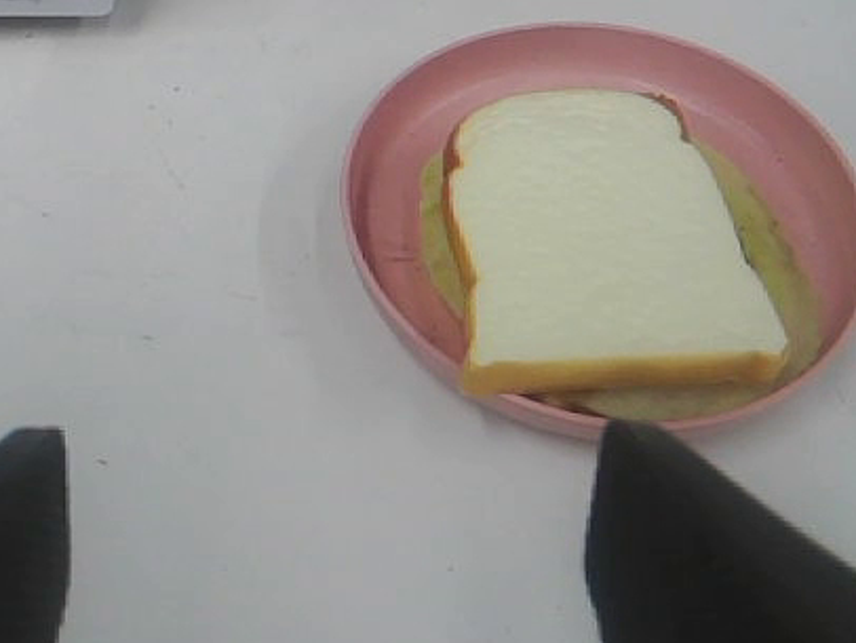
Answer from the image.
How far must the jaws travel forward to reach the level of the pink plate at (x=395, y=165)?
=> 33.4 cm
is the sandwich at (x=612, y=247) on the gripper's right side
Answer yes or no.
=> yes
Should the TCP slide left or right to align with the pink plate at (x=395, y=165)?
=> right
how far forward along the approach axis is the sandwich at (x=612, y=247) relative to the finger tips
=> 24.7 cm
